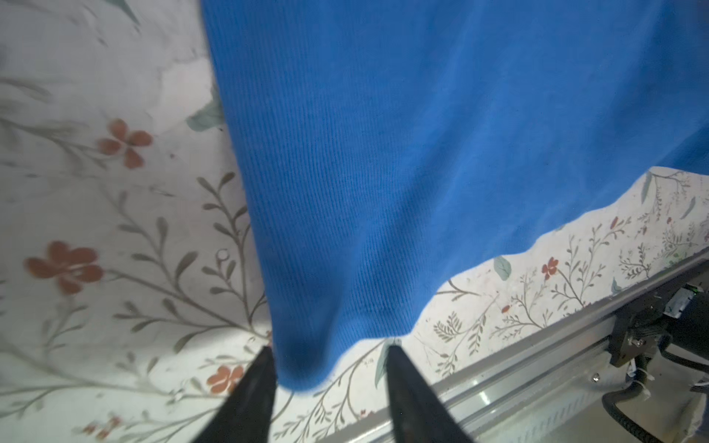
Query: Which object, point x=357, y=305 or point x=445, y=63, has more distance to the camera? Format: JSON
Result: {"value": "point x=357, y=305"}
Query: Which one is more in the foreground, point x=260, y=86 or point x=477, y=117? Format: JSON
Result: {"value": "point x=260, y=86"}
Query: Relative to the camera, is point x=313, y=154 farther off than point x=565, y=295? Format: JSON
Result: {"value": false}
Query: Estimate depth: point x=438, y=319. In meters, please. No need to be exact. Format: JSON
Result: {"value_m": 0.16}
